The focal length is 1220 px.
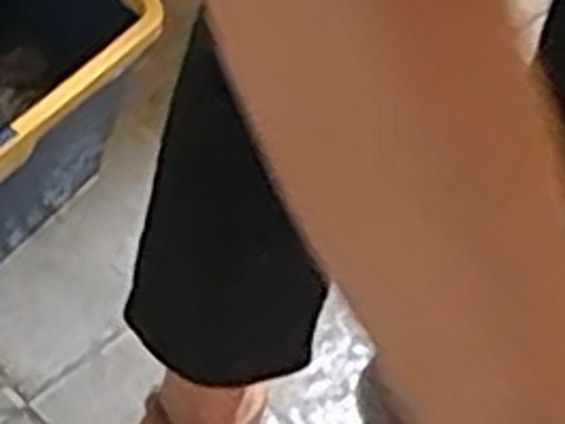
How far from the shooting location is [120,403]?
1.003 m

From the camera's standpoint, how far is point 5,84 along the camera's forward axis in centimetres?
110.1

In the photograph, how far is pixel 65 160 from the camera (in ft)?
3.651

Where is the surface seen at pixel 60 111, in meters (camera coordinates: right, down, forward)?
(-0.171, -0.077, 0.932)

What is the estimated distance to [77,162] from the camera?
112.3 centimetres

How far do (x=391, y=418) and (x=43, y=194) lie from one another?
1.196 feet

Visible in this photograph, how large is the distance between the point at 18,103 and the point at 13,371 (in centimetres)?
25.3

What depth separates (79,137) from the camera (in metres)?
1.121

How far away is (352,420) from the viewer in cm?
103.7

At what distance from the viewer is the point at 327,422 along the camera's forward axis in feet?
3.391

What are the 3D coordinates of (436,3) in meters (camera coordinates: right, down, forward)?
(0.036, -0.050, 0.296)

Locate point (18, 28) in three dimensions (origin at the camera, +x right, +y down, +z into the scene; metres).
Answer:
(-0.242, -0.169, 1.102)

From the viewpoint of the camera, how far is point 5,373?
100.3 centimetres

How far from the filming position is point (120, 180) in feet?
3.736
